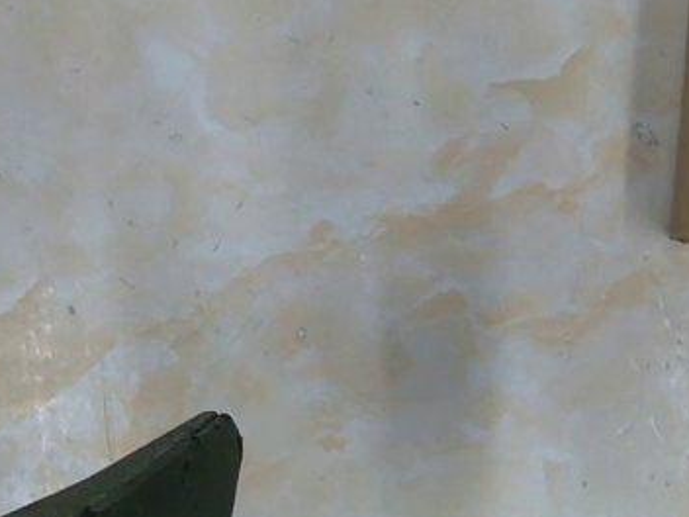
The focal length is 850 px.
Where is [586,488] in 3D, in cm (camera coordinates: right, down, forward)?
(6.4, 6.1, 21.5)

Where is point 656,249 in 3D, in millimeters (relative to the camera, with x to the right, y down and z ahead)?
(82, -3, 214)

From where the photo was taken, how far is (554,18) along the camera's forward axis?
0.21m

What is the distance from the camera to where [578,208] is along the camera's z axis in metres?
0.21

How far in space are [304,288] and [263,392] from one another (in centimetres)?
2.9

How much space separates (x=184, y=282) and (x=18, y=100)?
0.193 ft

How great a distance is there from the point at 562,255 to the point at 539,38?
56 millimetres

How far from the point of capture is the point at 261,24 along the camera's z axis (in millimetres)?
220

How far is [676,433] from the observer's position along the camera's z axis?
0.702 ft

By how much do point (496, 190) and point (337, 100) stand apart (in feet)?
0.15

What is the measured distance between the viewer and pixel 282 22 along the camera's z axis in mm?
219

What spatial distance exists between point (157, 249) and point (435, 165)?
73mm

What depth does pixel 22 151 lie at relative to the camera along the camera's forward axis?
0.733ft

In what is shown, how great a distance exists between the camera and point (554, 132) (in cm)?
21.5

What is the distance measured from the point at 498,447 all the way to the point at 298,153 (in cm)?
9.1

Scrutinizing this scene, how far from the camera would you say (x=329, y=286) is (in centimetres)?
21.9

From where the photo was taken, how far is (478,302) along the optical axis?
217 millimetres

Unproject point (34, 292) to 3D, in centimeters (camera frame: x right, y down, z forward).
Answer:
(-7.6, 0.9, 22.4)
